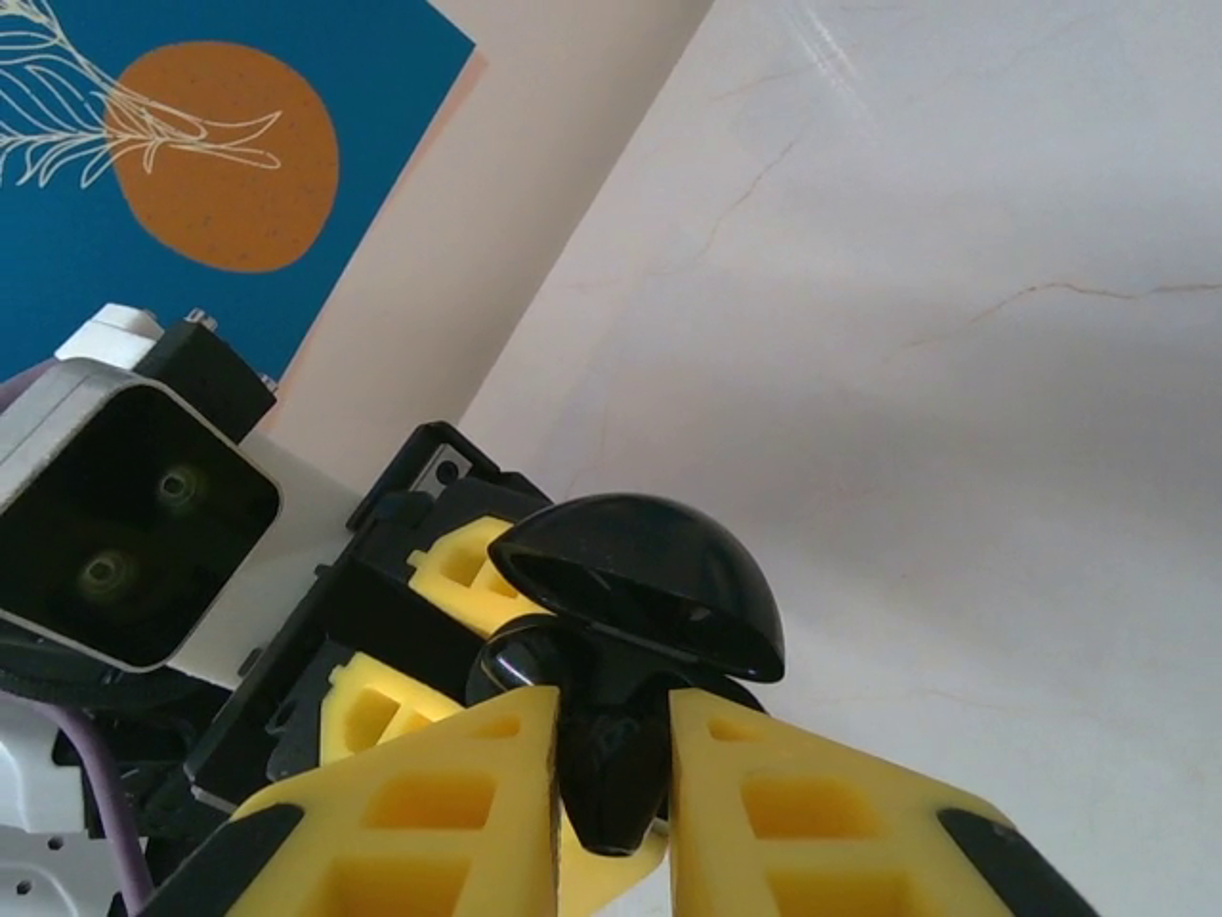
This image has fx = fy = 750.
Determine the length of the rounded black lid at pixel [634, 564]. In m, please. Answer: 0.039
Width across the rounded black lid at pixel [634, 564], please. In m, please. Answer: 0.021
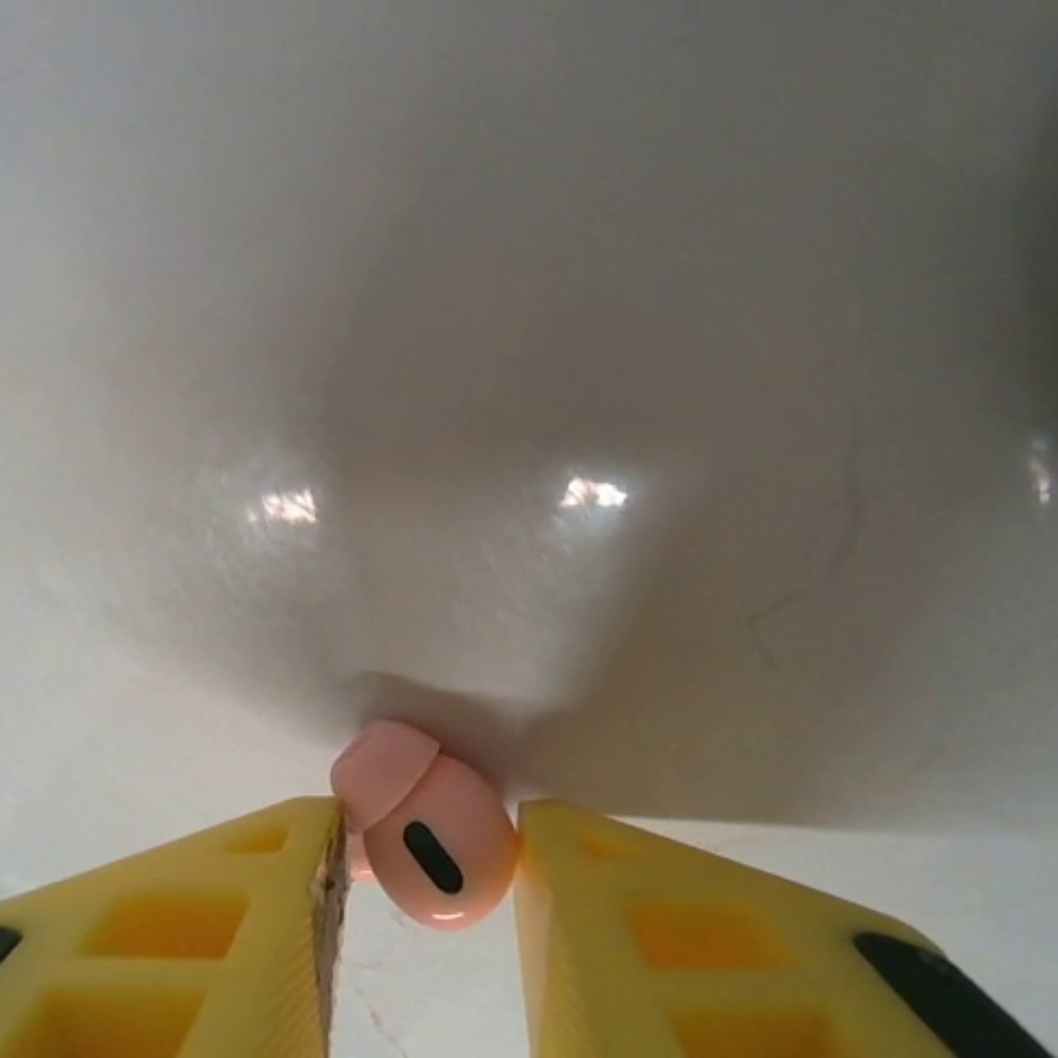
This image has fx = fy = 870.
Determine the length of the earbud at pixel [435, 832]. In m, please. Answer: 0.022
Width across the earbud at pixel [435, 832], please. In m, please. Answer: 0.014
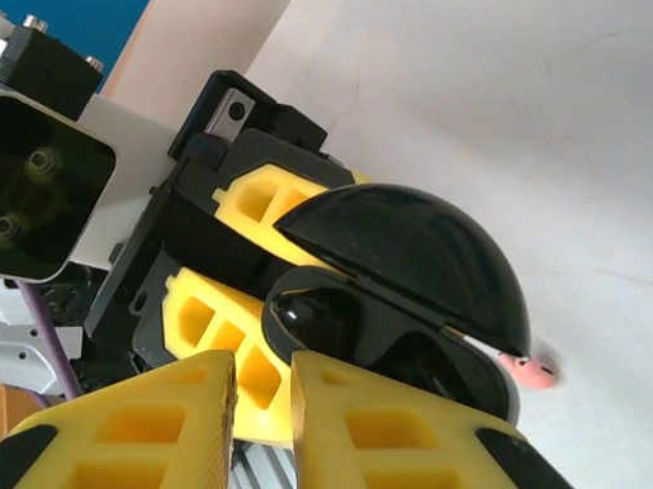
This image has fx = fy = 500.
Determine the length of the lid at pixel [401, 238]. In m, please. Answer: 0.037
Width across the lid at pixel [401, 238], please. In m, please. Answer: 0.017
